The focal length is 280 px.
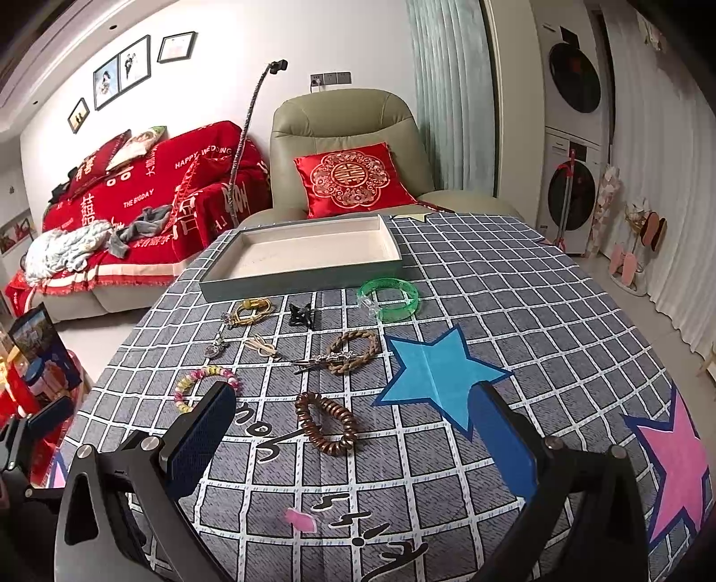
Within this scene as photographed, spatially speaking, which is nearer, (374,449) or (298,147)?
(374,449)

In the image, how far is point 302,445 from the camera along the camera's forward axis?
0.637ft

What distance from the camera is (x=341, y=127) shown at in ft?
3.700

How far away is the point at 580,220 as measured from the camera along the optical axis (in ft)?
4.393

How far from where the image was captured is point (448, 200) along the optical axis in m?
0.950

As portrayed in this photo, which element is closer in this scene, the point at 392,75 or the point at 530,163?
the point at 530,163

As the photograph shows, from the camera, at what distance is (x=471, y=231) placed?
1.704ft

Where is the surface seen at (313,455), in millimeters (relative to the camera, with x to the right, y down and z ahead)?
(-28, 114, 186)

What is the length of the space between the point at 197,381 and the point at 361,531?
0.218 metres

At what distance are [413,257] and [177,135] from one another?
201.4cm

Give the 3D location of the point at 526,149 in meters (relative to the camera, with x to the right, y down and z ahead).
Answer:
(0.790, -0.702, 0.906)

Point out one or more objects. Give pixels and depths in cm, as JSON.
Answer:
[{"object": "tray", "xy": [304, 280], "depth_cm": 36.1}, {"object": "checked table", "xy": [515, 287], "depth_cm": 34.6}]

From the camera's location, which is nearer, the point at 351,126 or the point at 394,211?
the point at 394,211

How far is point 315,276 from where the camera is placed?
1.173 ft

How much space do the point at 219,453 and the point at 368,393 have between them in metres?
0.141

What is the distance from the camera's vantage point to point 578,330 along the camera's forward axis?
25.9cm

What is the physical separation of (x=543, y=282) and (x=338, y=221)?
0.390 m

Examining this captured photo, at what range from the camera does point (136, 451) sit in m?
0.054
